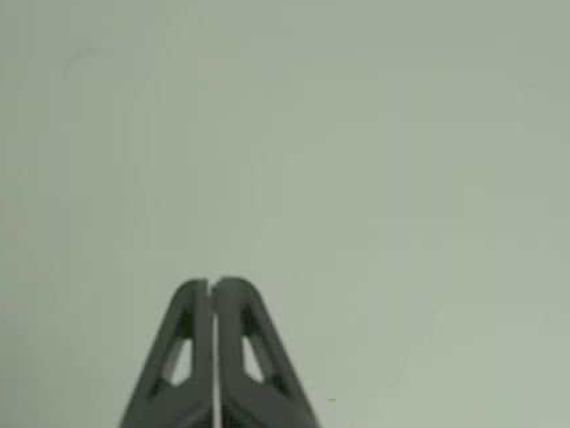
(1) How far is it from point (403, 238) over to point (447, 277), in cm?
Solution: 6.7
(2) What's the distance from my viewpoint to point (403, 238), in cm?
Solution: 64.3
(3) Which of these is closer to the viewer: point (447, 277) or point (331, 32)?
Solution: point (331, 32)
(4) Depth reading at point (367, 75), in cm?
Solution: 56.1
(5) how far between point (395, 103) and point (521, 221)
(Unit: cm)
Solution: 17.5
